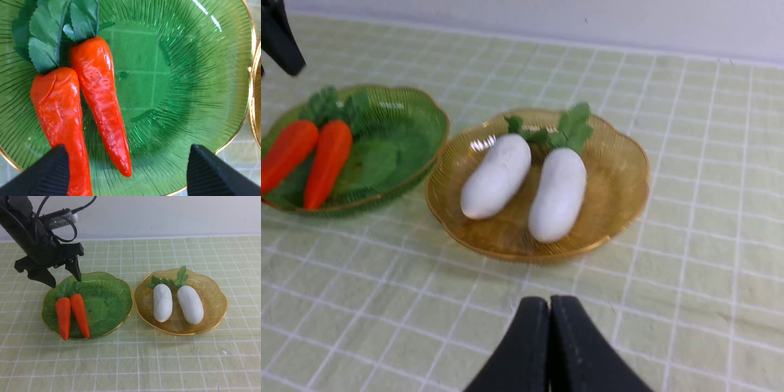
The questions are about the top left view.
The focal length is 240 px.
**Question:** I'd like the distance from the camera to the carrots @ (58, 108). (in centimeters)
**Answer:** 18.6 centimeters

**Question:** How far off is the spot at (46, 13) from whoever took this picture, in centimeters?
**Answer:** 17.3 centimeters

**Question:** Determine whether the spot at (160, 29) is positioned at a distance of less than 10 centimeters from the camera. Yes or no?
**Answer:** No

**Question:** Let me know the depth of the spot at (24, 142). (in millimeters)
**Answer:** 211 millimeters

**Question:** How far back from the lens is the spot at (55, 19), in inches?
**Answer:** 7.0 inches

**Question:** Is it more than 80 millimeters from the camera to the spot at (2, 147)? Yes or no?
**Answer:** Yes

